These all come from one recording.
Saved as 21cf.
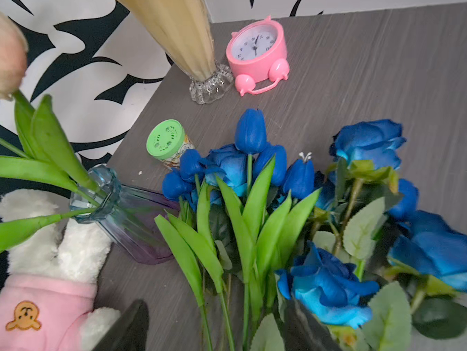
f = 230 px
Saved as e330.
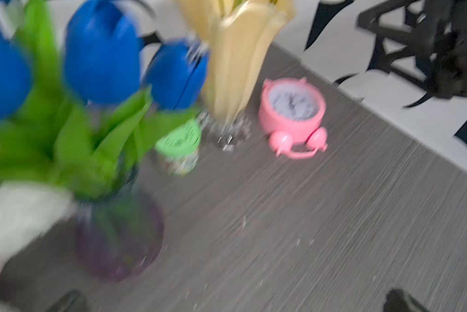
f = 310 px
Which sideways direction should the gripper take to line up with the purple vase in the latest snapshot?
Left.
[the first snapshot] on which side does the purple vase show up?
Left.
